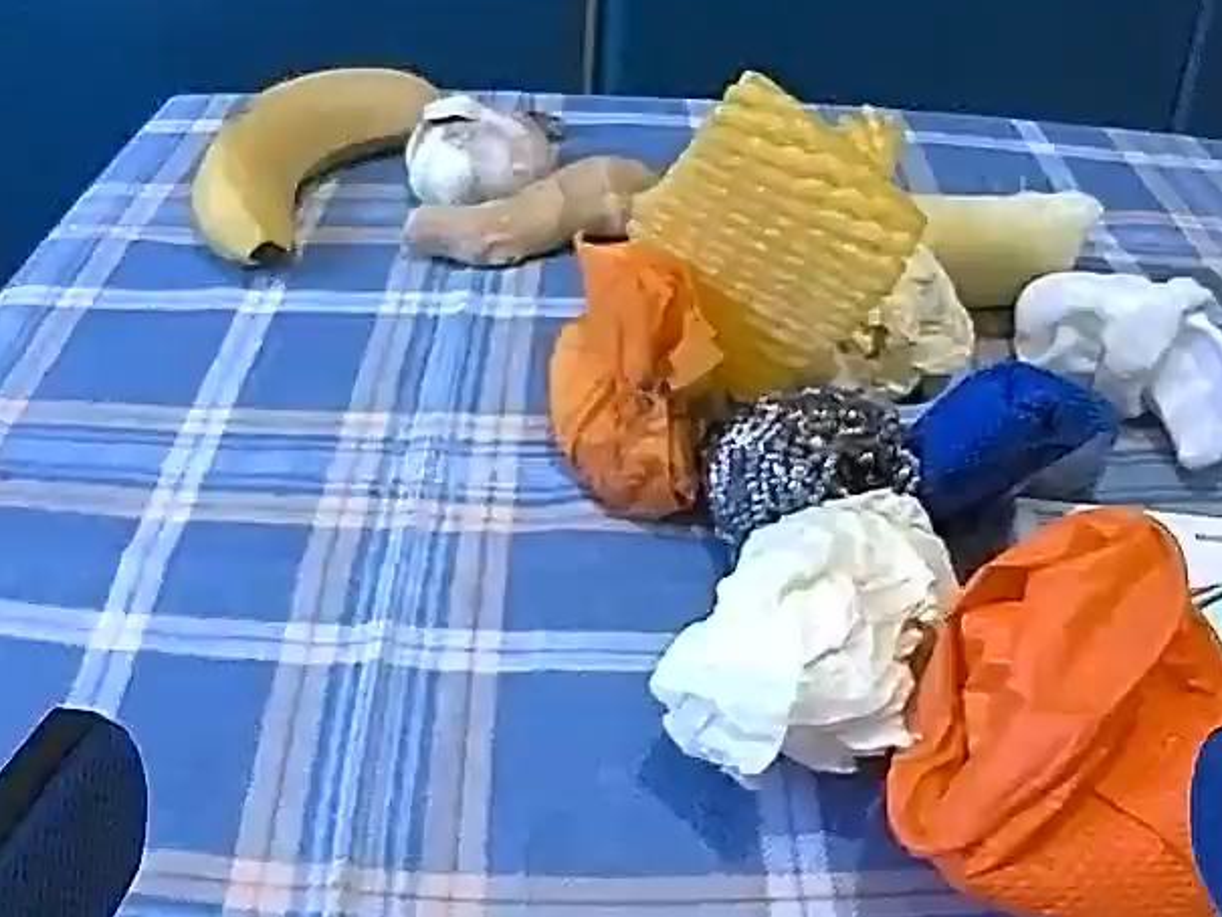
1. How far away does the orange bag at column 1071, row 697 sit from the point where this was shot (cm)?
Around 20.7 centimetres.
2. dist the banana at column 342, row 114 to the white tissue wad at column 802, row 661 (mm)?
Around 336 millimetres.
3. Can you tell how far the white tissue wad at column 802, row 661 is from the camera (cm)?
Around 22.0 centimetres.
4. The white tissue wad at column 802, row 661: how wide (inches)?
Around 2.4 inches.
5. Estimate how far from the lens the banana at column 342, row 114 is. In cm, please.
Around 47.6 centimetres.
